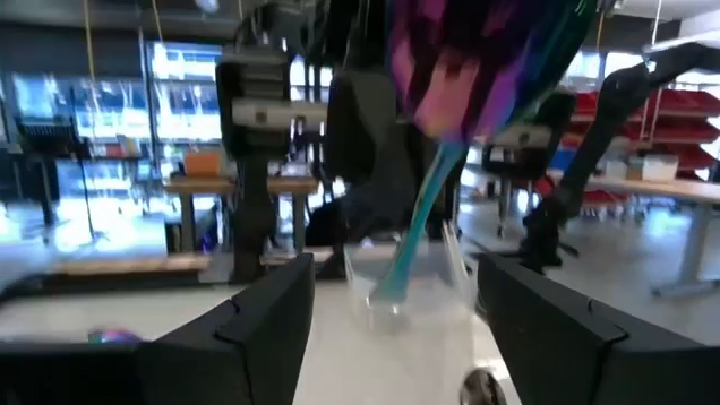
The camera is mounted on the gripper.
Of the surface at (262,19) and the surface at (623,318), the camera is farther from the surface at (262,19).
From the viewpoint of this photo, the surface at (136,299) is 60cm away.
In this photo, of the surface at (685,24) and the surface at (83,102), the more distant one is the surface at (685,24).
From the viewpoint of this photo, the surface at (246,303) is 7cm away.
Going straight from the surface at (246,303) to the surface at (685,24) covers 501cm.
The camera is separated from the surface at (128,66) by 313cm.
